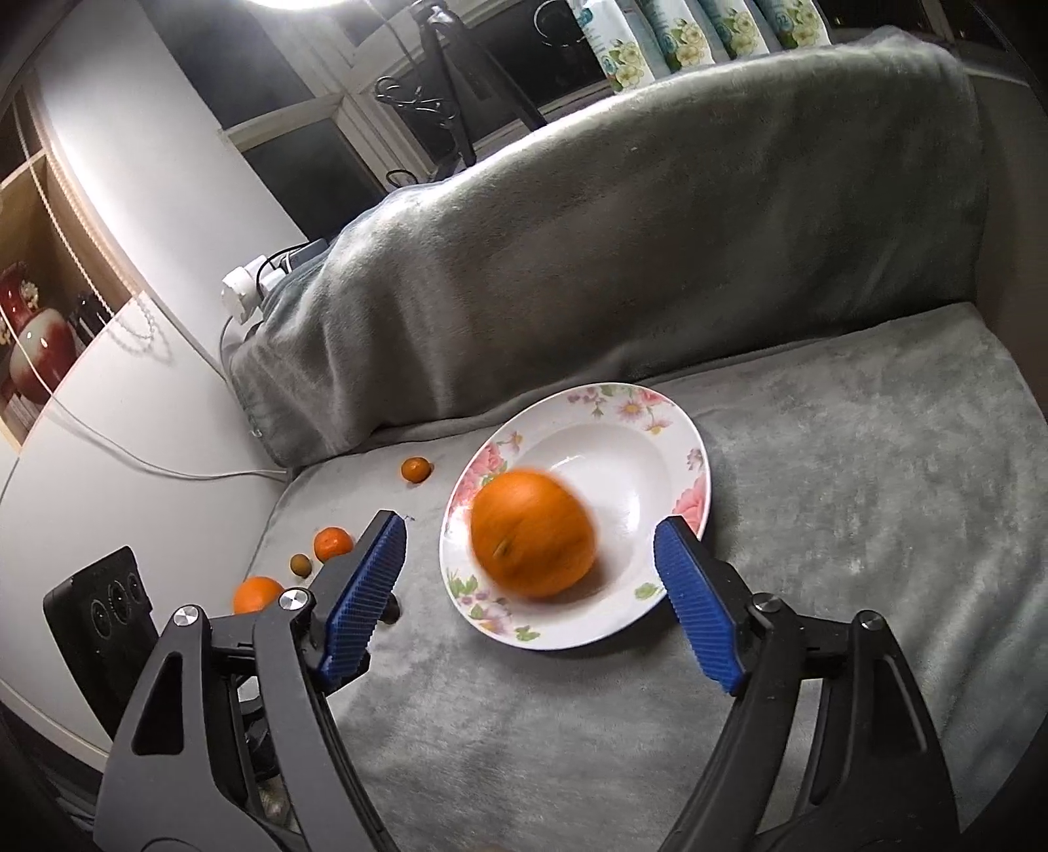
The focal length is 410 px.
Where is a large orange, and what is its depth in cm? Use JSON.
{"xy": [532, 537], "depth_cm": 19.1}
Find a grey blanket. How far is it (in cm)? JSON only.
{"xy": [718, 211], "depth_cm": 20.0}
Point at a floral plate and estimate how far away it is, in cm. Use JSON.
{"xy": [623, 447], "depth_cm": 25.7}
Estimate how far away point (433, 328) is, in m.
0.32
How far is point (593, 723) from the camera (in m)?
0.16
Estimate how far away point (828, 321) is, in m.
0.22
